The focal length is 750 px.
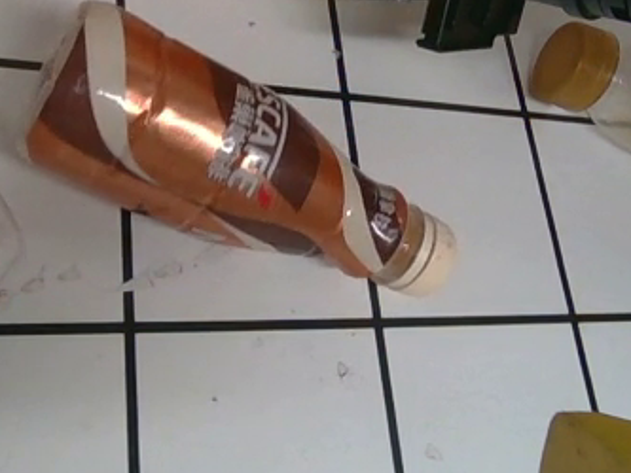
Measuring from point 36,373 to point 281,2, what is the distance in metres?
0.191

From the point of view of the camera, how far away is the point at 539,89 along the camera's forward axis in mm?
373

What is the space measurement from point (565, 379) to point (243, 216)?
6.75 inches

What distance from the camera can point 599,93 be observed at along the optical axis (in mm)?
353

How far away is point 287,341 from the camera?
286mm

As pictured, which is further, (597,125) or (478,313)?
(597,125)

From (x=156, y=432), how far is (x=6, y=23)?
0.530 ft

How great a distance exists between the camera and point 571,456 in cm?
9.3

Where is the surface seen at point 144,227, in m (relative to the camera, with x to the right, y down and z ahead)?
(-0.063, -0.003, 0.273)

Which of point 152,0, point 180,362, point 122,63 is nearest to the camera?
point 122,63

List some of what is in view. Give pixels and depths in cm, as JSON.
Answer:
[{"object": "brown-label bottle", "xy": [218, 156], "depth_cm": 23.3}]

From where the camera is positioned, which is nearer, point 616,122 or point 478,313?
point 478,313

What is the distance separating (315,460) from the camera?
0.910 feet

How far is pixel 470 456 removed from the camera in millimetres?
306

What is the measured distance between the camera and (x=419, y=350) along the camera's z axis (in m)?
0.310

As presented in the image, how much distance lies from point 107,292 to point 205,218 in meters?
0.047

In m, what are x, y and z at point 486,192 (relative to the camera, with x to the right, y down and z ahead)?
(0.077, -0.021, 0.350)

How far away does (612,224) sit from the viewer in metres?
0.378
